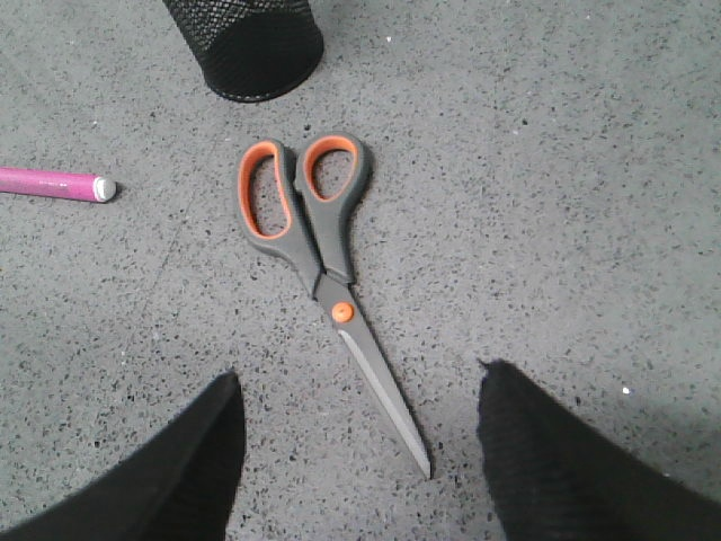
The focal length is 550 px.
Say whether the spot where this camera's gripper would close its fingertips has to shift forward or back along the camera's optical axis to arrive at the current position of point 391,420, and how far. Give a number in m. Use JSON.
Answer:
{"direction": "forward", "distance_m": 0.119}

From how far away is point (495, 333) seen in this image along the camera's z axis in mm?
248

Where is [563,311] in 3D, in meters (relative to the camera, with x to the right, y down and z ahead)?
(0.089, 0.023, 0.247)

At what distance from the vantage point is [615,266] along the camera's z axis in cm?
25.2

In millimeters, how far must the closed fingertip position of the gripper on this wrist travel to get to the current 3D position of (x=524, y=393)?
35

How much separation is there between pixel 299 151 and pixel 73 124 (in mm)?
168

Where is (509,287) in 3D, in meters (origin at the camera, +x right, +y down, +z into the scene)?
(0.068, 0.014, 0.257)

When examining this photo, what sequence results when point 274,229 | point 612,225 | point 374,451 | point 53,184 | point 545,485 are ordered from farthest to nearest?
point 53,184 > point 274,229 > point 612,225 > point 374,451 > point 545,485

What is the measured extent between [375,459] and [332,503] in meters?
0.024

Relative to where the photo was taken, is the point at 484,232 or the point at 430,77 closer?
the point at 484,232

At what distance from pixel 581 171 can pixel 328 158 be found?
136mm

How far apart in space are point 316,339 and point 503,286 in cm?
9.2

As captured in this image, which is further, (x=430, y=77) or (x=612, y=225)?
(x=430, y=77)

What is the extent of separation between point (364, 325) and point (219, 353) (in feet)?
0.244

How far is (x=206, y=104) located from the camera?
36.0cm

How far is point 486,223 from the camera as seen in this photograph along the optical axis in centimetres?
27.6

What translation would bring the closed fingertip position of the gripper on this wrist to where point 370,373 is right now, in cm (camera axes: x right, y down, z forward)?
(0.2, 1.9, 12.9)

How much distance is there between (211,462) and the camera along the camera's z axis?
89mm

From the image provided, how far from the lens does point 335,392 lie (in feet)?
0.819

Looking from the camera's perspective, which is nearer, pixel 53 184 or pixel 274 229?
pixel 274 229

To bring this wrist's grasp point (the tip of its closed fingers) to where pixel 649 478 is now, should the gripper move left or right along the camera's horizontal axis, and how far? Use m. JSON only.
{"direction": "right", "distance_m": 0.036}

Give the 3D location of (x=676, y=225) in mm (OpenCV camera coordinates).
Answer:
(143, -15, 256)

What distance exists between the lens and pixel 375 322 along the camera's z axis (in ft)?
0.860

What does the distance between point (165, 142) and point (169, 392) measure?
165 millimetres

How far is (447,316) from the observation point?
257mm

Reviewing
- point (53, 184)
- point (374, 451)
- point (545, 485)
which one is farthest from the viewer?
point (53, 184)

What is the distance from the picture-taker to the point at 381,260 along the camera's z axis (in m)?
0.278
